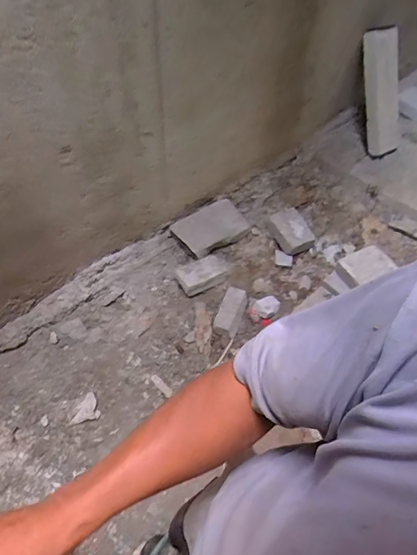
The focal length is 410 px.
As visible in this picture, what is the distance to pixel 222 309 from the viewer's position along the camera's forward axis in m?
1.64

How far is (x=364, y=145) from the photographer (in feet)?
7.18

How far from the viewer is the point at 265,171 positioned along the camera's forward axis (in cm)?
197.7

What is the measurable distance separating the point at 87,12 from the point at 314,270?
126.9 cm

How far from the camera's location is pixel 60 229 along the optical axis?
141.3 cm

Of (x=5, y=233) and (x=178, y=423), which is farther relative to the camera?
(x=5, y=233)

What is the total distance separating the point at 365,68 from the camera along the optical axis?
1853 millimetres

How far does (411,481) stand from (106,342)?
1444mm

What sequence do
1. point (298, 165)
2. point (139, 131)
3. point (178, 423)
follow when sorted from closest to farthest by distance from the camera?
point (178, 423)
point (139, 131)
point (298, 165)

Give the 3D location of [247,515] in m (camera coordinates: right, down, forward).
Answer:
(0.037, 0.227, 0.398)

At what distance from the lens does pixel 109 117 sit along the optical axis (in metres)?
1.17

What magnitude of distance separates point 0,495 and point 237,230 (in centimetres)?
123.7

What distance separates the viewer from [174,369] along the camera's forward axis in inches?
60.51

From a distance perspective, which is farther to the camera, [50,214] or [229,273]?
[229,273]

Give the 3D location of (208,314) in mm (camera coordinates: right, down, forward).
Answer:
(-2, 144, 1615)

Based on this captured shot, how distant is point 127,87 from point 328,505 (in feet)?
3.66

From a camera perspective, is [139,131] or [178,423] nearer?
[178,423]

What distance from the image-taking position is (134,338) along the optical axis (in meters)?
1.57

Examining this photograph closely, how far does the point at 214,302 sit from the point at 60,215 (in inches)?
26.11

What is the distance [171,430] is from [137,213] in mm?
1237

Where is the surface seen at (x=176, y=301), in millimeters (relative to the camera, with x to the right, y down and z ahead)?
(-128, 94, 1649)

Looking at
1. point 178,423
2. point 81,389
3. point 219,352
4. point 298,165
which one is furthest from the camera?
point 298,165

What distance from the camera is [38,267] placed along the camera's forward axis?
4.796 ft
